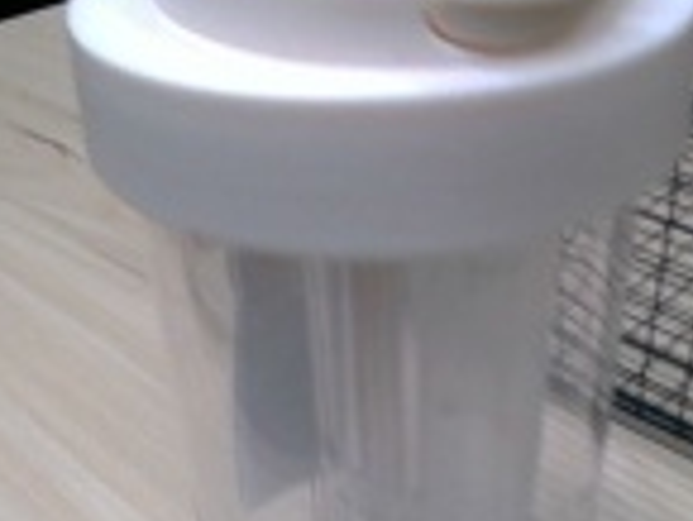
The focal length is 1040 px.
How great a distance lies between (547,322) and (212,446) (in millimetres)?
54

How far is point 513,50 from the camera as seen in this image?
11.3 centimetres

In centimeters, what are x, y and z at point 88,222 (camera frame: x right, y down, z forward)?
(-10.7, -1.6, 43.1)

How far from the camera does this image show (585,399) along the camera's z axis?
156 millimetres

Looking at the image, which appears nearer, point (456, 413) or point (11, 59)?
point (456, 413)

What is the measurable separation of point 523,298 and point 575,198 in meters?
0.019

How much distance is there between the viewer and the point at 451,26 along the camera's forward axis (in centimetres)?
11.1

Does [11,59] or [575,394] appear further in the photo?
[11,59]

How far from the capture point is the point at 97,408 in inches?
12.89

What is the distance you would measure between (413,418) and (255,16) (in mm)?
57

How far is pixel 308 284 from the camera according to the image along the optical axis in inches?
5.03

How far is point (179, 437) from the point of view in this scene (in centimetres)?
31.5

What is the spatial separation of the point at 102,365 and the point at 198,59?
0.244m

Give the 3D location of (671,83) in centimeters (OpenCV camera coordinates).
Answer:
(3.9, -2.1, 12.5)

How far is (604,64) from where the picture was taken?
0.115 metres

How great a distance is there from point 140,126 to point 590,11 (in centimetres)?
5.3

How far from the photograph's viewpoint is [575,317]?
0.144 m

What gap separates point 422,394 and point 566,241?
2.8 centimetres

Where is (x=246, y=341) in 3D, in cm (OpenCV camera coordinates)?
(-1.3, 1.1, 13.8)

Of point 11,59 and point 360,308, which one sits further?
point 11,59

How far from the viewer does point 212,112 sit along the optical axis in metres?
0.114
